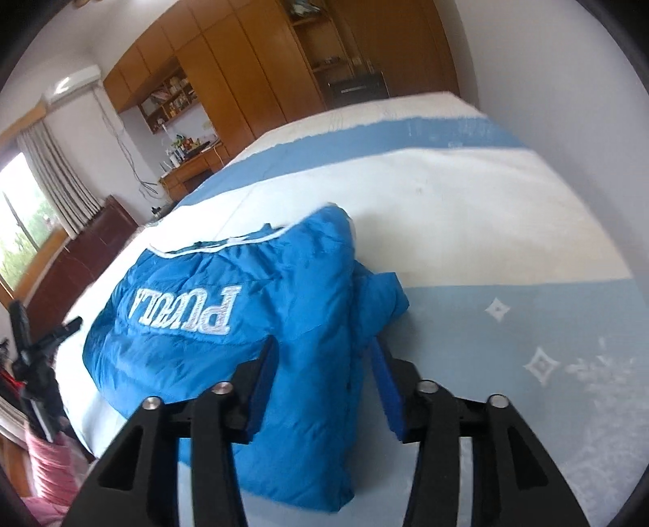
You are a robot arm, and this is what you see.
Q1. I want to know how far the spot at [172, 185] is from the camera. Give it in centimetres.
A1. 248.7

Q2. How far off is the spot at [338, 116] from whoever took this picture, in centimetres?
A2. 89.3

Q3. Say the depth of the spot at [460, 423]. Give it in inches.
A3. 2.4

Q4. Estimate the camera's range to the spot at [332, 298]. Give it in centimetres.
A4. 16.9

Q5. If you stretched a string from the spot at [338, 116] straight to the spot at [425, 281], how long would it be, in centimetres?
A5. 94.9

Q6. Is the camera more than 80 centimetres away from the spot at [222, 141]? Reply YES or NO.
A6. YES

